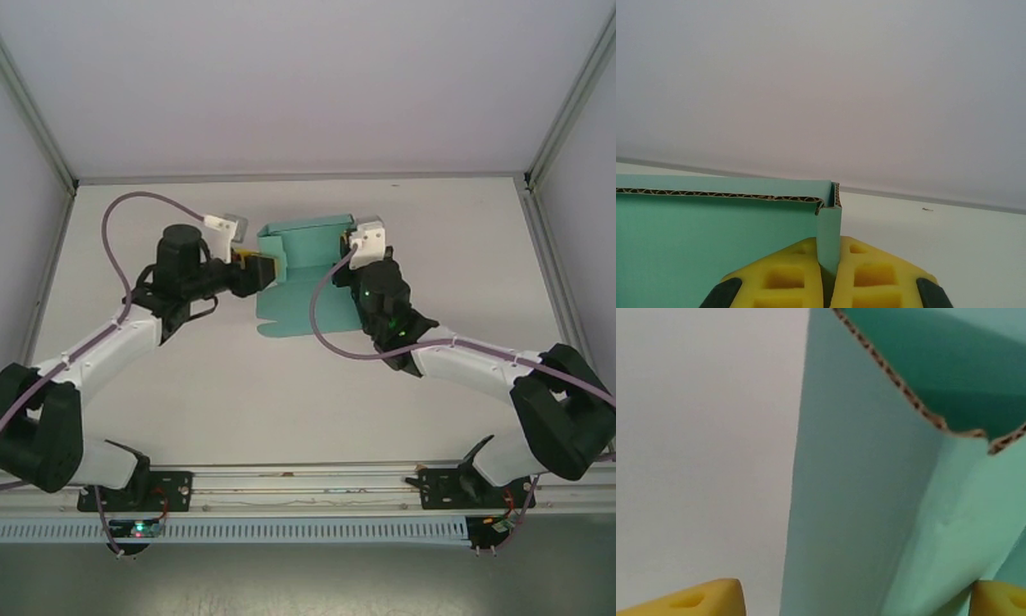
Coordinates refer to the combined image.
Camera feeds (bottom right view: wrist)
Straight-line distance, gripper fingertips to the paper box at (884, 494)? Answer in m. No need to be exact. 0.04
